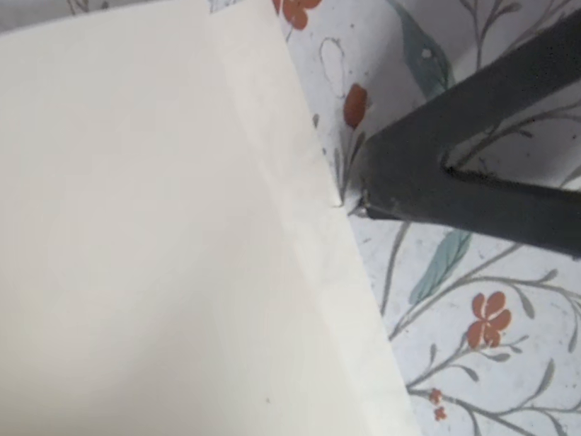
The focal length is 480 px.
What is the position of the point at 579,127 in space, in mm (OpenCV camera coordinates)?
(76, -22, 169)

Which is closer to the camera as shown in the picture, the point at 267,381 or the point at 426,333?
the point at 267,381

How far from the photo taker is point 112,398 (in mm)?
83

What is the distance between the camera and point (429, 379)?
0.14 m

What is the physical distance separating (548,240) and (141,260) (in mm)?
79

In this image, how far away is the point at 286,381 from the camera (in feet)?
0.36

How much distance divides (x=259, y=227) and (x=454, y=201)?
40 mm

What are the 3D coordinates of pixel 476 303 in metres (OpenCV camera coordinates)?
(0.047, 0.023, 0.148)

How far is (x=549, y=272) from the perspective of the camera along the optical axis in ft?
0.53

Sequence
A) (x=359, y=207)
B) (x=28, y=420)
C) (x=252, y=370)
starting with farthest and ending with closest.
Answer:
(x=359, y=207) → (x=252, y=370) → (x=28, y=420)

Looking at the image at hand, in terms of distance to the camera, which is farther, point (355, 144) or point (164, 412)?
point (355, 144)

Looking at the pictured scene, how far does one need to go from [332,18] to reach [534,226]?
0.199 ft

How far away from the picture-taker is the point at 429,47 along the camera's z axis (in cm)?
14.2

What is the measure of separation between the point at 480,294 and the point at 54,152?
11.8 centimetres

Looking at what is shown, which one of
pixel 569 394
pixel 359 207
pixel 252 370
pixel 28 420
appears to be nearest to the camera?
pixel 28 420

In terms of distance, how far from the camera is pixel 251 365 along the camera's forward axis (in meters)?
0.10

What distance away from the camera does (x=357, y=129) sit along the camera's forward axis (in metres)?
0.13

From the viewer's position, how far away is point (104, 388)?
0.269 feet

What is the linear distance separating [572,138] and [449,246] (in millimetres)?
50

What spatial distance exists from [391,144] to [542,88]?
0.084ft

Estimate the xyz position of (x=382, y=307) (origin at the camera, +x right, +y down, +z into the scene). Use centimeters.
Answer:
(2.1, 2.2, 13.2)

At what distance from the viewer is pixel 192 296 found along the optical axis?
3.75 inches

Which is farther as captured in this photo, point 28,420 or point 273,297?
point 273,297
